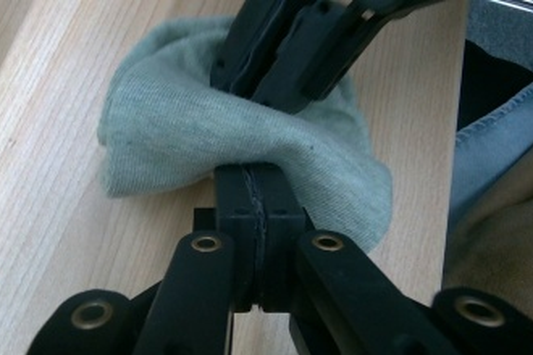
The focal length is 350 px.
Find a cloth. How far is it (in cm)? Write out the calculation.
Pixel: (495, 141)
Endpoints: (474, 123), (514, 161)
Size in pixels = sqrt((514 - 474)**2 + (161 - 123)**2) = 55 px
True size ~ 3.2 cm
Distance = focal length * true size / size in pixels = 350 * 3.2 / 55 = 20.4 cm
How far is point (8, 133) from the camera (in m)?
0.127
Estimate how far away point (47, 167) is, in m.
0.125
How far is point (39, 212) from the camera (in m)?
0.121
